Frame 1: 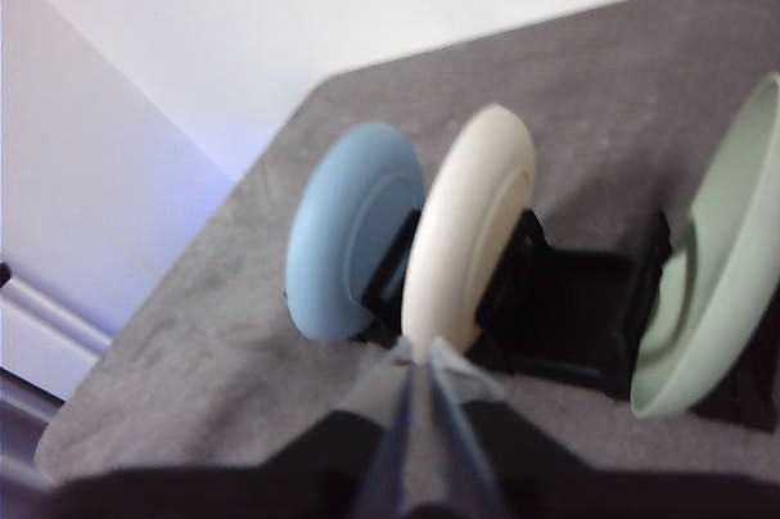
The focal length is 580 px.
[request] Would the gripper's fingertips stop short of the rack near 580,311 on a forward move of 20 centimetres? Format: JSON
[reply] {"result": true}
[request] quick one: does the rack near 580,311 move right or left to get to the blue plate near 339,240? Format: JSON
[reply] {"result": "left"}
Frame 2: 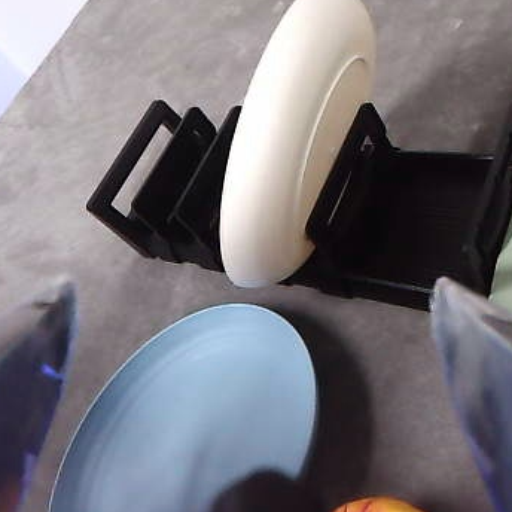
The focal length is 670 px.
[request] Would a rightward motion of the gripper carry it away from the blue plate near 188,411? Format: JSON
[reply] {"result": true}
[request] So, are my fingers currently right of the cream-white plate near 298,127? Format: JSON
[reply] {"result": false}
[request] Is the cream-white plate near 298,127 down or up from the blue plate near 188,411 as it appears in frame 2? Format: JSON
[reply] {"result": "up"}
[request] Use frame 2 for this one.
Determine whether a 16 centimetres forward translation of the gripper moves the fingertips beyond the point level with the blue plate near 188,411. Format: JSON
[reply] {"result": false}
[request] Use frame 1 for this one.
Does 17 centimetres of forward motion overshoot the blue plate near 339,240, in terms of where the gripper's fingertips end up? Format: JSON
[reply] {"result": false}
